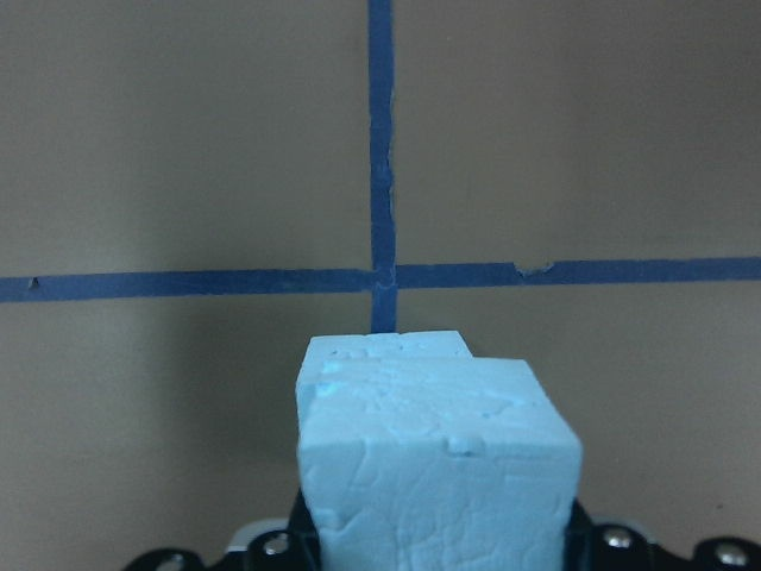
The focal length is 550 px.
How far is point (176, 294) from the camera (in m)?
0.22
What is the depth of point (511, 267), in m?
0.23
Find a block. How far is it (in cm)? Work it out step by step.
Pixel: (440, 464)
Edge pixels: (299, 463), (579, 463)
Apparent span = 579 − 299 = 280 px
Physical span ≈ 5.9 cm
Depth = focal length × physical span ÷ apparent span = 550 × 5.9 ÷ 280 = 11.6 cm
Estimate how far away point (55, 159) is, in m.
0.21
